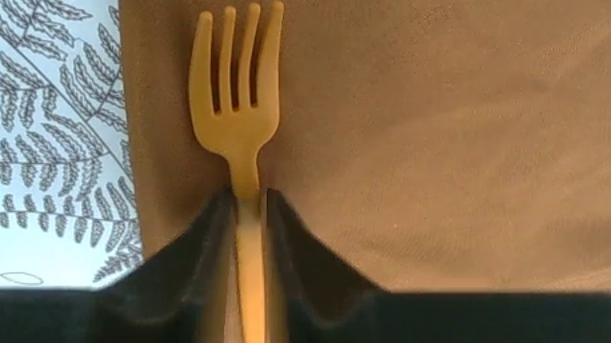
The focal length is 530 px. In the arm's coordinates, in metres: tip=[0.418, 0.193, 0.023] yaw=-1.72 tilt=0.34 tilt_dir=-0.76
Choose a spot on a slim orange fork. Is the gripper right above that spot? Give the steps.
Slim orange fork: at (232, 127)
Going straight down, the gripper lands at: (247, 200)
Gap right in the image ≈ -0.004 m
Gap up in the image ≈ 0.026 m
Image right, in the arm's axes = (cos(yaw), sin(yaw)) = (cos(-1.72), sin(-1.72)) = (-0.149, -0.989)
Image up, in the arm's axes = (-sin(yaw), cos(yaw)) = (0.989, -0.149)
Move = gap right × image right + gap up × image up = -0.004 × (-0.149, -0.989) + 0.026 × (0.989, -0.149) = (0.026, 0.000) m
Goal = tip + move = (0.418, 0.193) + (0.026, 0.000) = (0.444, 0.193) m
Distance to move = √(0.026² + 0.000²) = 0.026 m
Lined up (within 0.02 m)? 0.026 ≥ 0.02, so no
